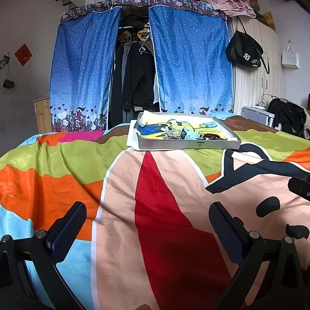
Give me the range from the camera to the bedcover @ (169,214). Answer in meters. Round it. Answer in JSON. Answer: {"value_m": 0.30}
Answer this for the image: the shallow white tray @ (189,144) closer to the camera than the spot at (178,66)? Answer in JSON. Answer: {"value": true}
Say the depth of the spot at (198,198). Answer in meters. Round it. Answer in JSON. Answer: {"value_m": 0.35}
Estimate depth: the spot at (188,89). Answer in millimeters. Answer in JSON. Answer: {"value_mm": 1097}
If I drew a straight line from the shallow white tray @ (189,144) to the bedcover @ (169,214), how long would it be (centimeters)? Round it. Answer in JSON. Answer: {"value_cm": 22}
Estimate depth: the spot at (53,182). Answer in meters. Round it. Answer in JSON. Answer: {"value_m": 0.32}
